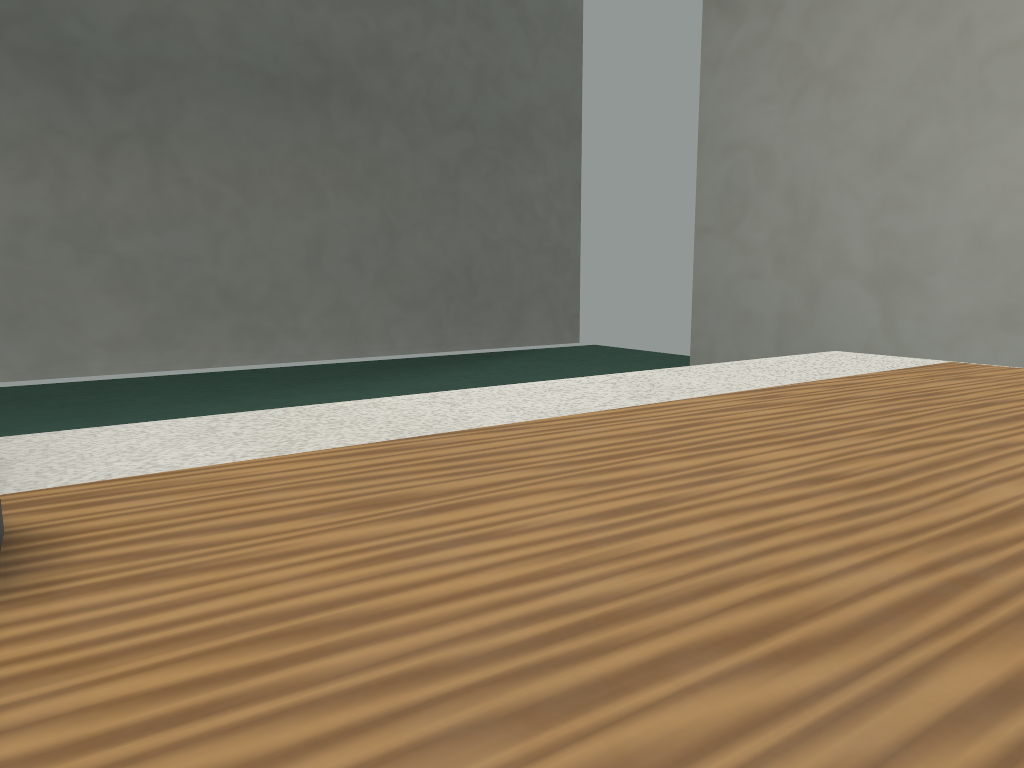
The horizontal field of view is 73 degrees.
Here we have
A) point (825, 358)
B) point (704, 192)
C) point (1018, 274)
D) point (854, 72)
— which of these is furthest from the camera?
point (704, 192)

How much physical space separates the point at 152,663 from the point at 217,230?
7782 millimetres

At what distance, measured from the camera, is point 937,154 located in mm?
4591

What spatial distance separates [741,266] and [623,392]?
5.53 m

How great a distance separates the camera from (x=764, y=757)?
0.19 m

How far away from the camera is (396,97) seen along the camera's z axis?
8107 mm

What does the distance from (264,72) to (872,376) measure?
7809 millimetres

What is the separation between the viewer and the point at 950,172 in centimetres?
453.4

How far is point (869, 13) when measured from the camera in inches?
192.23

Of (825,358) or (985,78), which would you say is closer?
(825,358)

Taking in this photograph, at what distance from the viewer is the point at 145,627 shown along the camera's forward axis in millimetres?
262

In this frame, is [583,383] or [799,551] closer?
[799,551]

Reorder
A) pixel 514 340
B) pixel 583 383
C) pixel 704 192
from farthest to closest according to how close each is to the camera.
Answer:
pixel 514 340 > pixel 704 192 > pixel 583 383

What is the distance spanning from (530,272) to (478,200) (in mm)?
1229

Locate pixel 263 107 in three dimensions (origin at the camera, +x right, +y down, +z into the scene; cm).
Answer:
(-264.7, -294.6, 732.0)

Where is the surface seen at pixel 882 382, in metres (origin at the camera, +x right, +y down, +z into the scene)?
(0.467, -0.002, 0.866)

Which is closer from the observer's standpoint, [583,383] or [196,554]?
[196,554]

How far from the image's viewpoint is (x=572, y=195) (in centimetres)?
968.6

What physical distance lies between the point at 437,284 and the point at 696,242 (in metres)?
3.53

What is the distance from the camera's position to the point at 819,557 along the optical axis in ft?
1.07

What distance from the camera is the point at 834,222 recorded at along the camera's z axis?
523.4cm

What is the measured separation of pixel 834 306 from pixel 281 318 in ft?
18.40

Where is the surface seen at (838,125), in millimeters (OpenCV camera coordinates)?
(2444, -1935, 5143)
